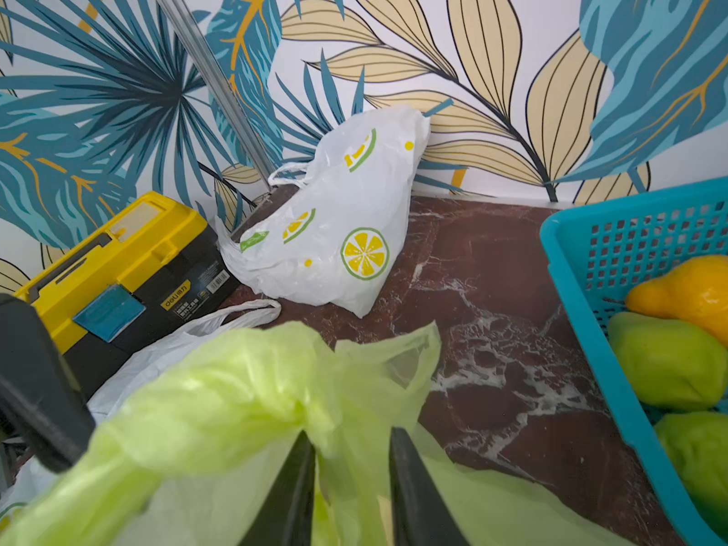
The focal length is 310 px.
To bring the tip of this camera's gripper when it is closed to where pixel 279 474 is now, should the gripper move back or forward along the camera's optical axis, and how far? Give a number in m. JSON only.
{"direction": "back", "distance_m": 0.022}

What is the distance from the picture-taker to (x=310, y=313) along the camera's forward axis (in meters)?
0.482

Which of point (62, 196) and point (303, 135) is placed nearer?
point (62, 196)

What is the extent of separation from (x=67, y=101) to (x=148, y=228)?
0.937 ft

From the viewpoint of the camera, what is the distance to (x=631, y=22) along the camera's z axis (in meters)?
0.330

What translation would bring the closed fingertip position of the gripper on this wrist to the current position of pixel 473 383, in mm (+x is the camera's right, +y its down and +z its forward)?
(124, 65, 251)

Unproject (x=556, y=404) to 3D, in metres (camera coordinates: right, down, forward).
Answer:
(0.188, 0.120, 0.312)

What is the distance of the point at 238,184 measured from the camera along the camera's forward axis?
78.7 cm

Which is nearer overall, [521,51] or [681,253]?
[681,253]

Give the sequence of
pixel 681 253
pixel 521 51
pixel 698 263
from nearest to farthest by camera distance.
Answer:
1. pixel 698 263
2. pixel 681 253
3. pixel 521 51

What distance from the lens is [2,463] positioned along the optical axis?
0.482m

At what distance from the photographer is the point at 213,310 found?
550 mm

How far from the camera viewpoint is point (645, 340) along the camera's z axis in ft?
0.858

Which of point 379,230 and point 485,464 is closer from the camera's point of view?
point 485,464

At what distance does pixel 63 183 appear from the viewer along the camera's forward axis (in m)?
0.511

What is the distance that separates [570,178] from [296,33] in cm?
49.4

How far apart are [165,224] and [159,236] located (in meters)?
0.020

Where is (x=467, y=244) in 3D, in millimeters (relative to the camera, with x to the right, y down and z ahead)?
(155, -41, 474)

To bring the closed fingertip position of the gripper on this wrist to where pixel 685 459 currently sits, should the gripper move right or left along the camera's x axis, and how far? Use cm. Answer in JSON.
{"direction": "right", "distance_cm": 22.1}

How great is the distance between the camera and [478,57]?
1.360ft

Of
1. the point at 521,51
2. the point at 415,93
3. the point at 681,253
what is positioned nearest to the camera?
the point at 681,253

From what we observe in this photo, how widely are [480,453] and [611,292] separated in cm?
22.1

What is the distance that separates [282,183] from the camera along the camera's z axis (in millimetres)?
676

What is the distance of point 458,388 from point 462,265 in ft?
0.559

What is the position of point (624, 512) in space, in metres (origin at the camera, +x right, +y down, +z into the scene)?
(0.204, 0.175, 0.254)

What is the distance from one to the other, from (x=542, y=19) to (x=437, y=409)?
0.430 meters

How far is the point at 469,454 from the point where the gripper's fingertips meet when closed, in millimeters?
263
